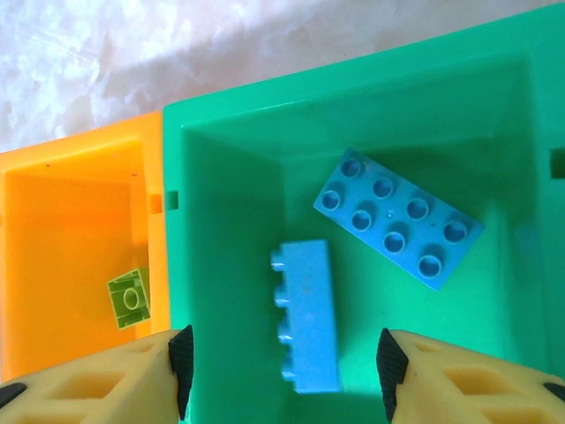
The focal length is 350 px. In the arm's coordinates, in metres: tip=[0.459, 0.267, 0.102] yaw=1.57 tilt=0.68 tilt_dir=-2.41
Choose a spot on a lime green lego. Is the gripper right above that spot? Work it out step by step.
Lime green lego: at (128, 291)
Spot straight below the gripper: (367, 293)
Gap right in the picture: about -0.140 m
Gap up in the picture: about -0.006 m
Picture right, in the arm's axes = (cos(yaw), sin(yaw)) = (cos(1.57), sin(1.57)) = (0.001, 1.000)
Picture up, in the arm's axes = (-sin(yaw), cos(yaw)) = (-1.000, 0.001)
Move = gap right * picture right + gap up * picture up = -0.140 * (0.001, 1.000) + (-0.006) * (-1.000, 0.001) = (0.006, -0.140) m
Goal = tip + move = (0.459, 0.267) + (0.006, -0.140) = (0.465, 0.127) m
Distance to move = sqrt(0.006^2 + (-0.140)^2) = 0.140 m
Lined up (within 0.02 m)? 0.140 >= 0.02, so no
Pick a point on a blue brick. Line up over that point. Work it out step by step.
Blue brick: at (403, 221)
Spot straight below the gripper: (367, 293)
Gap right in the picture: about 0.021 m
Gap up in the picture: about 0.034 m
Picture right, in the arm's axes = (cos(yaw), sin(yaw)) = (cos(1.57), sin(1.57)) = (0.001, 1.000)
Picture up, in the arm's axes = (-sin(yaw), cos(yaw)) = (-1.000, 0.001)
Move = gap right * picture right + gap up * picture up = 0.021 * (0.001, 1.000) + 0.034 * (-1.000, 0.001) = (-0.034, 0.021) m
Goal = tip + move = (0.459, 0.267) + (-0.034, 0.021) = (0.425, 0.288) m
Distance to move = sqrt((-0.034)^2 + 0.021^2) = 0.040 m
Lined up already (within 0.02 m)? 0.040 >= 0.02, so no
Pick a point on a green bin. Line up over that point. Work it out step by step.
Green bin: at (460, 110)
Spot straight below the gripper: (367, 293)
Gap right in the picture: about 0.043 m
Gap up in the picture: about 0.070 m
Picture right, in the arm's axes = (cos(yaw), sin(yaw)) = (cos(1.57), sin(1.57)) = (0.001, 1.000)
Picture up, in the arm's axes = (-sin(yaw), cos(yaw)) = (-1.000, 0.001)
Move = gap right * picture right + gap up * picture up = 0.043 * (0.001, 1.000) + 0.070 * (-1.000, 0.001) = (-0.070, 0.043) m
Goal = tip + move = (0.459, 0.267) + (-0.070, 0.043) = (0.389, 0.310) m
Distance to move = sqrt((-0.070)^2 + 0.043^2) = 0.082 m
Lined up already (within 0.02 m)? 0.082 >= 0.02, so no
